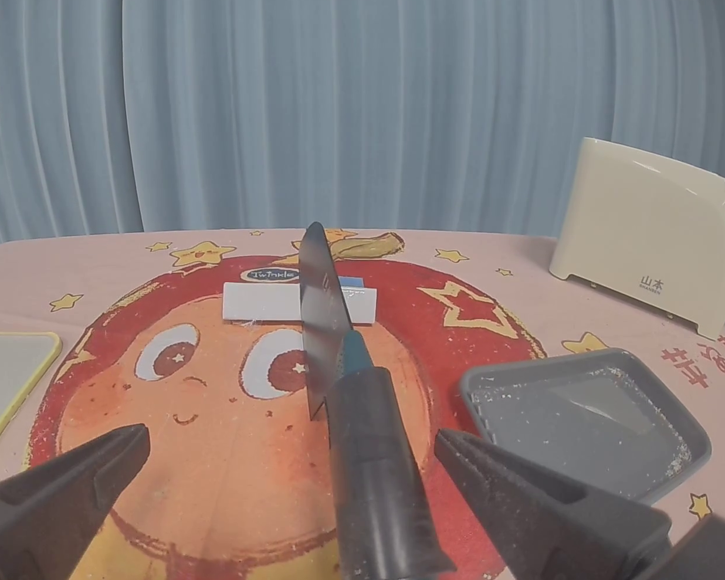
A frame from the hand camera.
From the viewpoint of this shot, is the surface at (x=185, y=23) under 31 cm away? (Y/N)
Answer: N
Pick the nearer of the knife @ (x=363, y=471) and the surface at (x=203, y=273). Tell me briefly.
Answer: Should be the knife @ (x=363, y=471).
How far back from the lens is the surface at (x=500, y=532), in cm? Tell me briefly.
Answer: I'd say 6.9 cm.
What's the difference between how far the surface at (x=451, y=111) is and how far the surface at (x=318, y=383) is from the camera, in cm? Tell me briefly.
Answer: Close to 65.9 cm.
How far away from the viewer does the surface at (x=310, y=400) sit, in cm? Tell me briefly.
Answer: It's about 16.3 cm away.
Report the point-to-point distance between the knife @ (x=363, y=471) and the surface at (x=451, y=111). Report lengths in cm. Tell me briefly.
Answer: Somewhere around 96.8 cm.
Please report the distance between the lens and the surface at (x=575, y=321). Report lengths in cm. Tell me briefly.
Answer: Its depth is about 26.2 cm.
